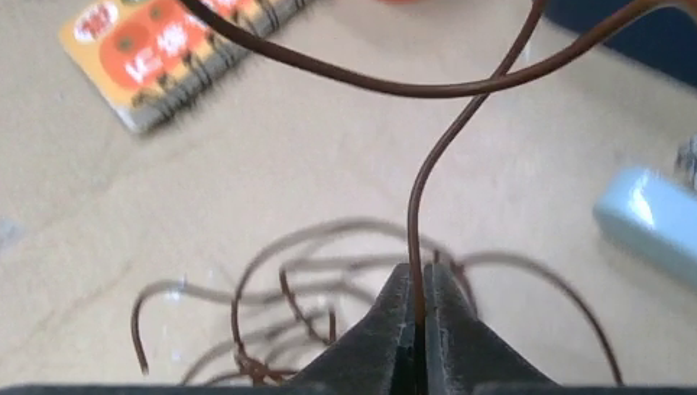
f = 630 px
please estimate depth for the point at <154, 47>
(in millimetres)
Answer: Approximately 269 mm.
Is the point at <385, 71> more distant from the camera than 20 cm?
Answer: yep
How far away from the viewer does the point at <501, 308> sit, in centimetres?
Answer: Roughly 19 cm.
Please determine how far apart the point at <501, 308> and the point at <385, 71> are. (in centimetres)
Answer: Roughly 10 cm in a straight line.
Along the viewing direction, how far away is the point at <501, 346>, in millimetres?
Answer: Somewhere near 92 mm.
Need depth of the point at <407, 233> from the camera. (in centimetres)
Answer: 21 cm from the camera.
